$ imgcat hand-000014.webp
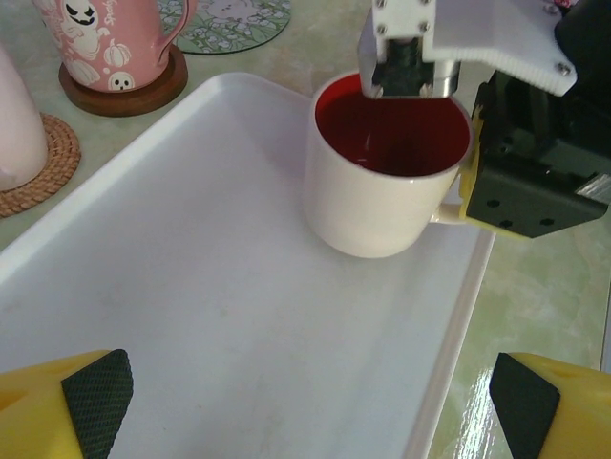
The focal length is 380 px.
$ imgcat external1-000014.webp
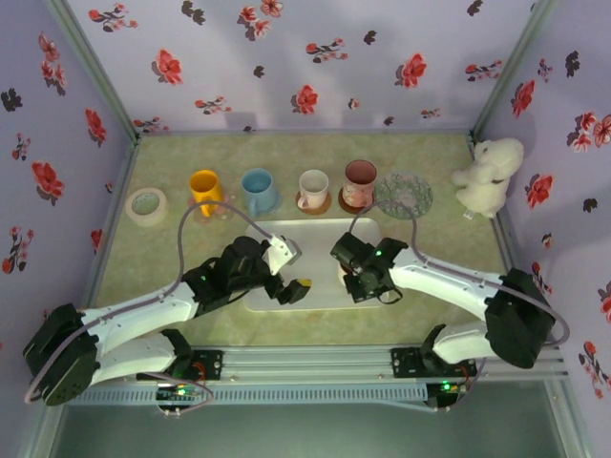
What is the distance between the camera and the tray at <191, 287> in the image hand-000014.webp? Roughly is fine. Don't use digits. two hundred thirty-nine millimetres
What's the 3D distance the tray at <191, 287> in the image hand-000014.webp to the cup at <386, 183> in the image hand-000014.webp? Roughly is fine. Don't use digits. one hundred forty millimetres
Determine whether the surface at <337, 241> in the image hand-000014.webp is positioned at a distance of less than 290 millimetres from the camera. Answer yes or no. yes
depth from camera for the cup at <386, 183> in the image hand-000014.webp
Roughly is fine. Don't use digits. one hundred seventy-five millimetres
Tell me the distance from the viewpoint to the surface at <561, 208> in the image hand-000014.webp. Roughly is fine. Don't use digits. one hundred sixty-three millimetres
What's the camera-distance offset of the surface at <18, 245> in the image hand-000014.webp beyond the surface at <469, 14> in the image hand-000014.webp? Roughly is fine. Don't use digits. ninety-eight millimetres
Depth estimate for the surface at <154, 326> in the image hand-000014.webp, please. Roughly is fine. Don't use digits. two hundred twenty-three millimetres
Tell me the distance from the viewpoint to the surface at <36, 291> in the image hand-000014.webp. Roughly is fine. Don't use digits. two hundred twenty-nine millimetres
